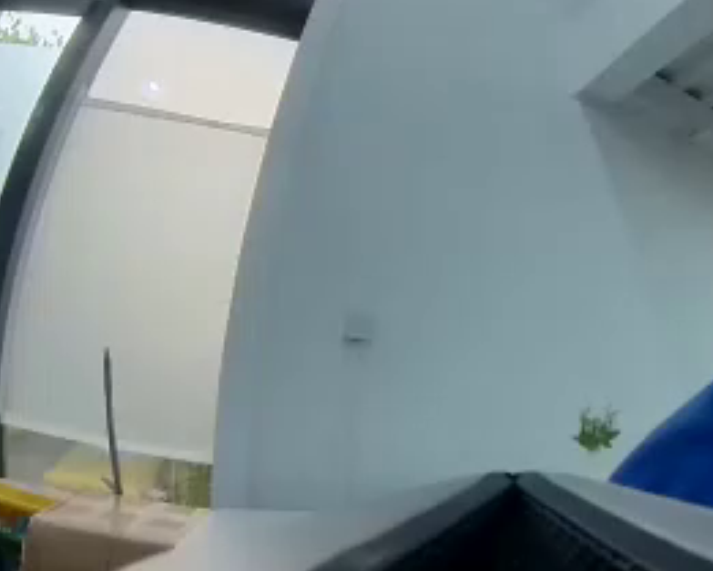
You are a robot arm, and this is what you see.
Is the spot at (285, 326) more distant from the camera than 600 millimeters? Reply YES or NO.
YES
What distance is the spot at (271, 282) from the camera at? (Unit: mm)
about 1256 millimeters
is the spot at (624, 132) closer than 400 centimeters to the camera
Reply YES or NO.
YES
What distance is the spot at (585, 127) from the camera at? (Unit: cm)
about 149.1 centimeters
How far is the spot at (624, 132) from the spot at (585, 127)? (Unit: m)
about 0.236 meters
